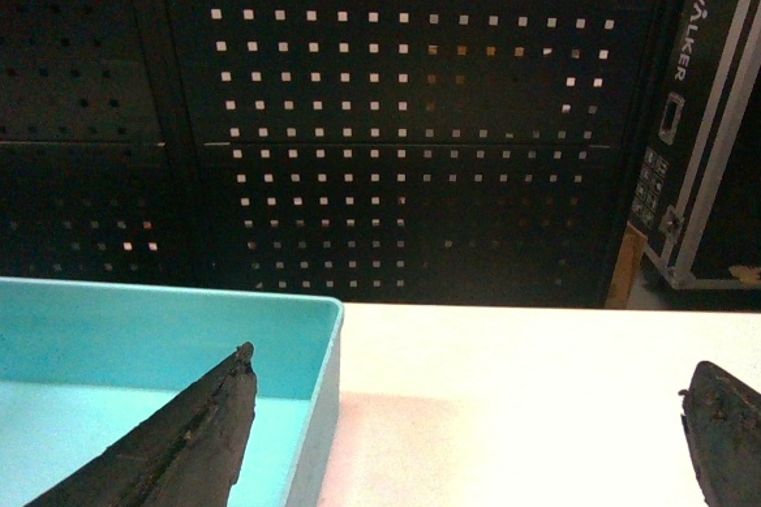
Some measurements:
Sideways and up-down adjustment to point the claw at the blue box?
12.1 inches left, then 9.6 inches down
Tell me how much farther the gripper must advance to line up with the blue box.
8.5 inches
